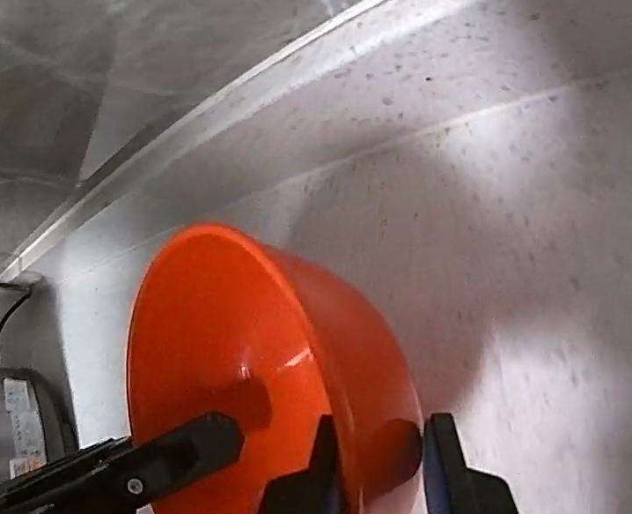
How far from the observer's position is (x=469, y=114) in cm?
17.6

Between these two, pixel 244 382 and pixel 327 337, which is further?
pixel 244 382

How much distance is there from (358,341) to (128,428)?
31.7 cm

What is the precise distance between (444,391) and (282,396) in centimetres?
5.6

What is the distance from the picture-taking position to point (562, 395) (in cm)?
13.9

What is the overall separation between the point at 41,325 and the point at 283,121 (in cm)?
52.1

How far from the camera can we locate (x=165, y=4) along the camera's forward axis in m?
0.161

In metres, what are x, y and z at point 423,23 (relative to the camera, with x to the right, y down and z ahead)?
(0.031, -0.070, 0.147)

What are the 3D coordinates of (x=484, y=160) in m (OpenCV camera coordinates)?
(0.055, -0.033, 0.169)

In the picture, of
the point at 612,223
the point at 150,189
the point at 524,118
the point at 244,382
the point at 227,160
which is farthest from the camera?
the point at 150,189

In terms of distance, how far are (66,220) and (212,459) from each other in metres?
0.281

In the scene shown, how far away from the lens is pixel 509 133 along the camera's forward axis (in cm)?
16.3

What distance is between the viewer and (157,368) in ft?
0.585

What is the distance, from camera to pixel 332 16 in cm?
16.6

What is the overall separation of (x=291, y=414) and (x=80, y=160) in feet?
0.675

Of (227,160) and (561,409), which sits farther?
(227,160)

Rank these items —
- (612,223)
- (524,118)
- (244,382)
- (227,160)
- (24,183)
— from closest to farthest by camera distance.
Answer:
(612,223) → (524,118) → (244,382) → (227,160) → (24,183)

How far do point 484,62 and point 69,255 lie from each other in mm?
390

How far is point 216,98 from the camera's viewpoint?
0.680 feet

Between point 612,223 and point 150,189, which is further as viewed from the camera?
point 150,189

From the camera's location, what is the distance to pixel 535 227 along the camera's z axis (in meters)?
0.153

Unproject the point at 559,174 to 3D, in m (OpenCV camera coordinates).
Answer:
(0.073, -0.026, 0.149)

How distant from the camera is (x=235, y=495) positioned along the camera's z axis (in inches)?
6.87
